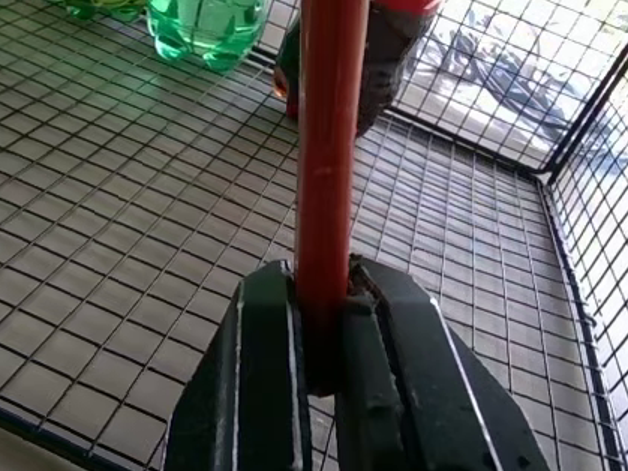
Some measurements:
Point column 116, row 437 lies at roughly 132 mm from the camera.
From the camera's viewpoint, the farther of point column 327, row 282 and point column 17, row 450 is point column 17, row 450.
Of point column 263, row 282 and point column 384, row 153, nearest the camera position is point column 263, row 282.
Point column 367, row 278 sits 84 mm from the camera.
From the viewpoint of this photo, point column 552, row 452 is 182 mm away.
